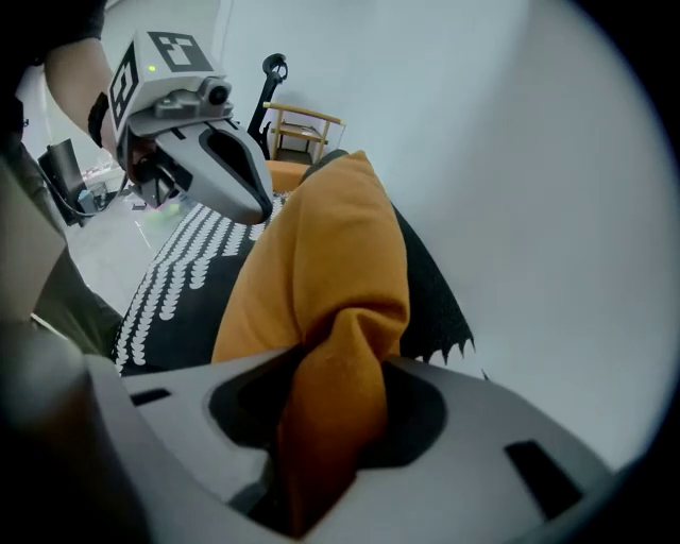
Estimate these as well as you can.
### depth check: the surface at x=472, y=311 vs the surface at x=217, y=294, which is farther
Farther: the surface at x=217, y=294

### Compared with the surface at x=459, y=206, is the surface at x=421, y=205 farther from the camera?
yes

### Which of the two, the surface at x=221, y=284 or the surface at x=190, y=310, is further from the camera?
The surface at x=221, y=284, I'd say.

